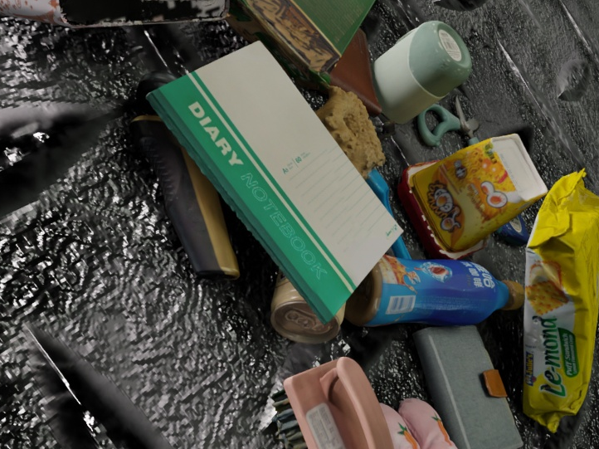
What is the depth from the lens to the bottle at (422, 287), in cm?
72.5
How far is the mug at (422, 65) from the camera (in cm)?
89.8
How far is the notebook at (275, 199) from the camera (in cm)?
60.4
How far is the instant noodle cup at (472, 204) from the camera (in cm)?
83.4
